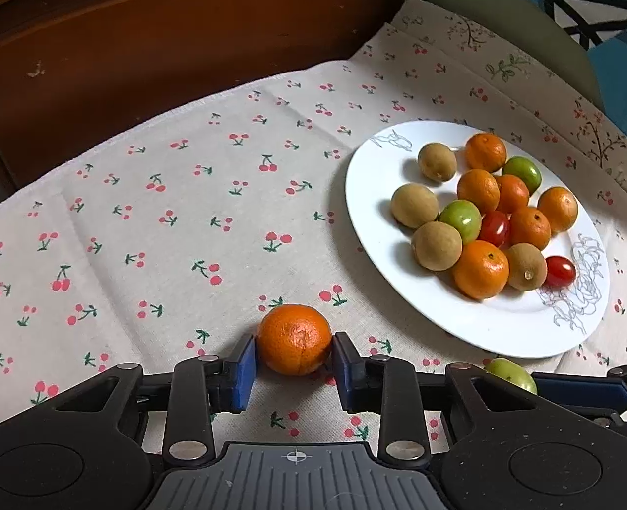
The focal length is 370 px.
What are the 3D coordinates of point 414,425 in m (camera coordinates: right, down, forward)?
(0.021, 0.035, 0.069)

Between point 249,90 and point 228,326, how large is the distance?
22.1 cm

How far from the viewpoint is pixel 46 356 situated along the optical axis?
150 mm

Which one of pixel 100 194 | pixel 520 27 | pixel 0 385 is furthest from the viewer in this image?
pixel 520 27

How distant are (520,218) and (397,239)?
0.086 meters

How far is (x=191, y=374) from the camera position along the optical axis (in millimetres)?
93

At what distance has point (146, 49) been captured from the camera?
0.832 feet

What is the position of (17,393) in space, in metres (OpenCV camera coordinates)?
(-0.151, 0.072, 0.135)

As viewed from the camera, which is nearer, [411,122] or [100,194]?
[100,194]

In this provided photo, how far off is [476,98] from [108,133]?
0.352m

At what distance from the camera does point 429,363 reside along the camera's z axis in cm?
17.7

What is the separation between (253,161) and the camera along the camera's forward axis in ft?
0.821

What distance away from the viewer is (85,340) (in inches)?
6.28

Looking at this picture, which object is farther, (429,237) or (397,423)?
(429,237)

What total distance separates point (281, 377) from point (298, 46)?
0.319 meters

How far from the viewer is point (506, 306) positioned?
195 millimetres

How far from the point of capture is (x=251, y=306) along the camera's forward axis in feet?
0.608
